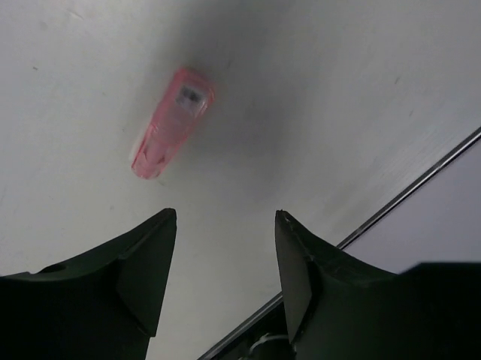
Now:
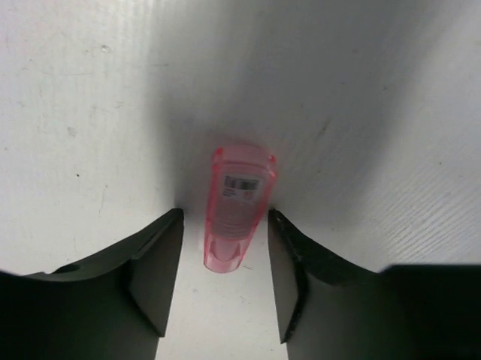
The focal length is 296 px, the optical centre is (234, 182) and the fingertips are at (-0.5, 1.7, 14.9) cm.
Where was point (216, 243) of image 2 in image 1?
[150, 145]
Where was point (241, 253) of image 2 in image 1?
[166, 160]
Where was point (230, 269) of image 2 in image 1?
[152, 175]
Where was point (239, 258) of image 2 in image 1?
[162, 165]
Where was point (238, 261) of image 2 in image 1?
[160, 168]
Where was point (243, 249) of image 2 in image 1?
[168, 156]
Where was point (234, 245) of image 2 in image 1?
[163, 150]
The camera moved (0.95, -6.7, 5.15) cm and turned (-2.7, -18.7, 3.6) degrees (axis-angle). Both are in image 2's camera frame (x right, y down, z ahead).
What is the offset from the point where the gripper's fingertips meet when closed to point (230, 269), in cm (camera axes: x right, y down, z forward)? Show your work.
Same point in image 1: (152, 175)
Lens distortion: small
Without the rotation = (152, 175) rotated by (2.7, 18.7, -3.6) degrees = (250, 163)
Shift in y = 163 − 269 = -106 px
Pixels from centre = 163 − 182 = -19 px
Depth = (focal length × move down − pixels from centre × move ahead) ÷ shift = (296 × (-6.7) − (-19) × 5.15) ÷ (-106) = (-1983.2 − (-97.85)) ÷ (-106) = -1885.35 ÷ (-106) = 17.8 cm
Right of the camera = (x − centre x) × depth ÷ focal length = (230 − 234) × 17.8 ÷ 296 = -0.2 cm
Down from the camera = (y − centre y) × depth ÷ focal length = (269 − 182) × 17.8 ÷ 296 = 5.2 cm
Offset = (right, down, depth) − fingertips = (-0.2, 5.2, 17.8) − (-0.5, 1.7, 14.9) = (0.3, 3.5, 2.9) cm
Between the fingers? no
